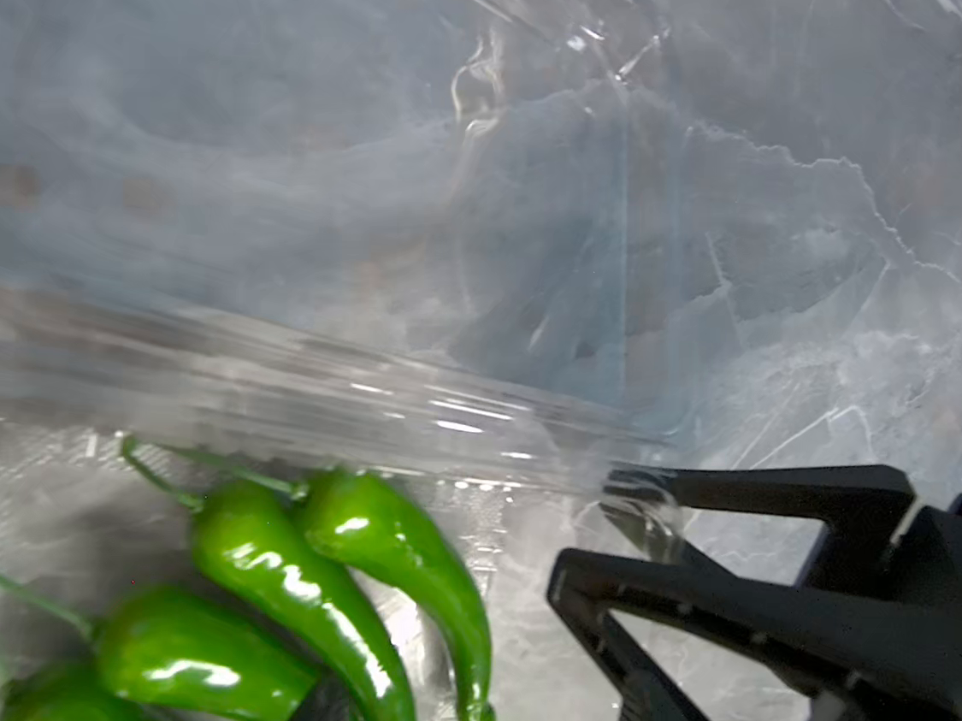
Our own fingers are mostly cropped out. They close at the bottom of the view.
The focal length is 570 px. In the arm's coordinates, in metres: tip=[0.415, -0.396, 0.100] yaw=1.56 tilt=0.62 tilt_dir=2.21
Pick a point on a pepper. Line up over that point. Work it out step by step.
Pepper: pixel (252, 552)
Where the gripper would land: (375, 571)
Offset right in the image ≈ -0.028 m
Offset up in the image ≈ 0.010 m
Image right, in the arm's axes = (cos(yaw), sin(yaw)) = (cos(1.56), sin(1.56)) = (0.011, 1.000)
Image up, in the arm's axes = (-sin(yaw), cos(yaw)) = (-1.000, 0.011)
Move = offset right × image right + offset up × image up = -0.028 × (0.011, 1.000) + 0.010 × (-1.000, 0.011) = (-0.010, -0.028) m
Target = tip + move = (0.415, -0.396) + (-0.010, -0.028) = (0.405, -0.424) m
Length of the move = √((-0.010)² + (-0.028)²) = 0.030 m
Lined up before moving (within 0.02 m)? 0.030 ≥ 0.02, so no
